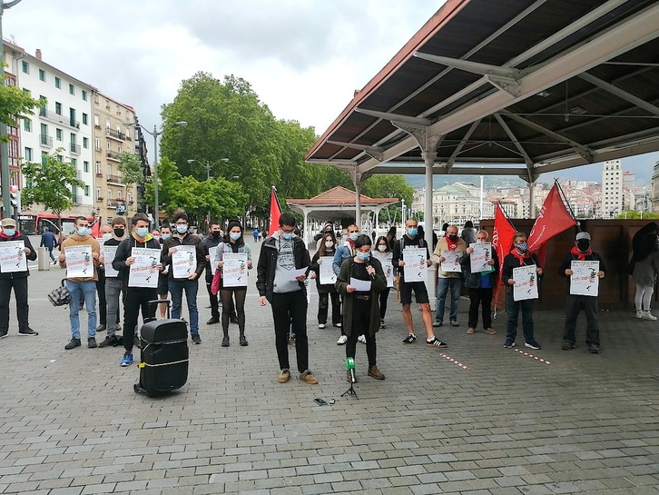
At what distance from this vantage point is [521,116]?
1210 cm

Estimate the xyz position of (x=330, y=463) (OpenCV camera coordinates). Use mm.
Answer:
(11, 1733, 4105)

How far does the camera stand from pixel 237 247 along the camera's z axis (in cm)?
829

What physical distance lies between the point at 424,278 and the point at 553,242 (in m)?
4.60

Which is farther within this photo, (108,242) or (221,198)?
(221,198)

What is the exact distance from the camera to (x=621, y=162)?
52.6 feet

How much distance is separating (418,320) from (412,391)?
449 centimetres

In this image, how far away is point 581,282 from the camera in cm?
755

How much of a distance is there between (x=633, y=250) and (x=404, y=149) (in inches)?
227

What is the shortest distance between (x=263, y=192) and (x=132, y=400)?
48.9m

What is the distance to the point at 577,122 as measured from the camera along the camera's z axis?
12172 mm

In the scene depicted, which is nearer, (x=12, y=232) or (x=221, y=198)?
(x=12, y=232)

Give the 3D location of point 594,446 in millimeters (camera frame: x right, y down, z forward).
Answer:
(2295, 1724, 4438)

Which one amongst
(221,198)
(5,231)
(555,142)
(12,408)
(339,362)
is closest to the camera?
(12,408)

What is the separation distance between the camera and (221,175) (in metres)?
50.3

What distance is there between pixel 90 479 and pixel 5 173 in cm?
1695

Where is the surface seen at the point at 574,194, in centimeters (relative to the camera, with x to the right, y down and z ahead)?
(1530, -329, 3200)

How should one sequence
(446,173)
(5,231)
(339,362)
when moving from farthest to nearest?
1. (446,173)
2. (5,231)
3. (339,362)

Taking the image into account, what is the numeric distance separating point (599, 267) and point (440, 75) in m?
3.84

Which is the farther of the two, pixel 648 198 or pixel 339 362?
pixel 648 198

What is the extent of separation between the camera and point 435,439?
15.1 feet

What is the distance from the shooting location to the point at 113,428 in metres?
4.82

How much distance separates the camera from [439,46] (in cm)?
702
